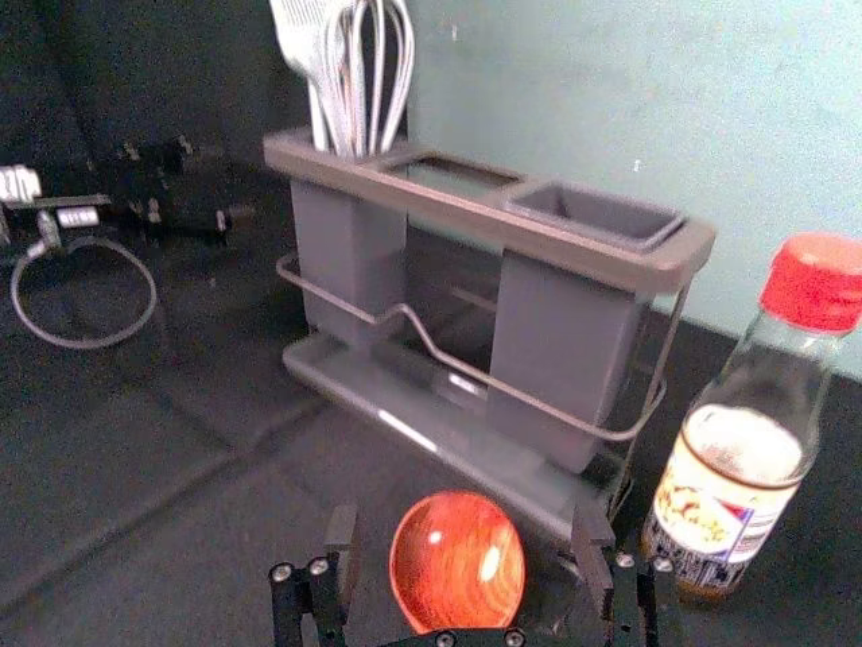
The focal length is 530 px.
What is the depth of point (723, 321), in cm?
73.6
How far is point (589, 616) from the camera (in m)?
0.240
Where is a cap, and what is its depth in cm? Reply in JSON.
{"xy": [812, 290], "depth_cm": 17.0}
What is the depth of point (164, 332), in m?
0.417
